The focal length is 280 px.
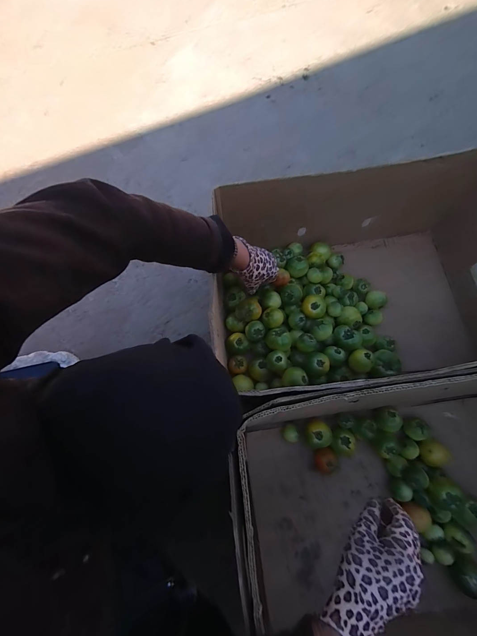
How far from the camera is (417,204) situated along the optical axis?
0.608m

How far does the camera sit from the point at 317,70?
3.072 ft

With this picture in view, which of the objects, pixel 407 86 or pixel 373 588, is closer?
pixel 373 588

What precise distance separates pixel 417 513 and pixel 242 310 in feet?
1.506

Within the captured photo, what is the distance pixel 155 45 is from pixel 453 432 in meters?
1.441

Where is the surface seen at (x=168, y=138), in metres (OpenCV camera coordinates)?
(-0.201, -0.513, 0.840)

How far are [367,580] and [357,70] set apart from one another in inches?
47.10

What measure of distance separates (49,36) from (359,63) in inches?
44.11

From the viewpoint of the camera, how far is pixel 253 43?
100.6cm

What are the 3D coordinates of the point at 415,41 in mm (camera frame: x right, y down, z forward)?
(566, -877, 960)

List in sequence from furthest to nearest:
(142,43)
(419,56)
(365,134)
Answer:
1. (142,43)
2. (419,56)
3. (365,134)

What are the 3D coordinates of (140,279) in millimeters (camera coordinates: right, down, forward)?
(-236, -89, 681)

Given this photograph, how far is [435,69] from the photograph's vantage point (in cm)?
91.4

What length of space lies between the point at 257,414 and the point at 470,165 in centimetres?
58.1

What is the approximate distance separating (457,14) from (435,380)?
138.5cm

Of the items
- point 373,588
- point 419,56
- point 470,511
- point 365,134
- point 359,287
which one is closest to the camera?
point 373,588

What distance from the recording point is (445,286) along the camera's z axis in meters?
0.670

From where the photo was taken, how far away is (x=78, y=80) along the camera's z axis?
0.977 meters

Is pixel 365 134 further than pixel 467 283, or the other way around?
pixel 365 134

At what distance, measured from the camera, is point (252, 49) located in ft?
3.260

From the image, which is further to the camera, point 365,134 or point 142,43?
point 142,43

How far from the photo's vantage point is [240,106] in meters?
0.883

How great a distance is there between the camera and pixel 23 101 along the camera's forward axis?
0.950m
